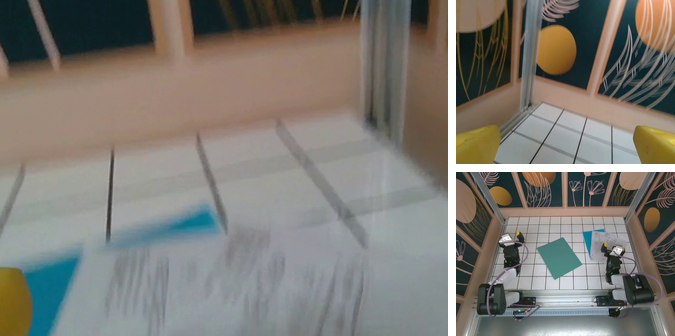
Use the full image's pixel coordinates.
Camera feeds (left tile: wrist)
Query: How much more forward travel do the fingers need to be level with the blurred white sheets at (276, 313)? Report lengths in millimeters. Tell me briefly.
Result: Around 145 mm forward.
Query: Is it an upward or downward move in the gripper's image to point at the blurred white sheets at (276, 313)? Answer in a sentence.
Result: I'd say down.
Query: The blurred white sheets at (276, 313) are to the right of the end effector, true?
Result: Yes.
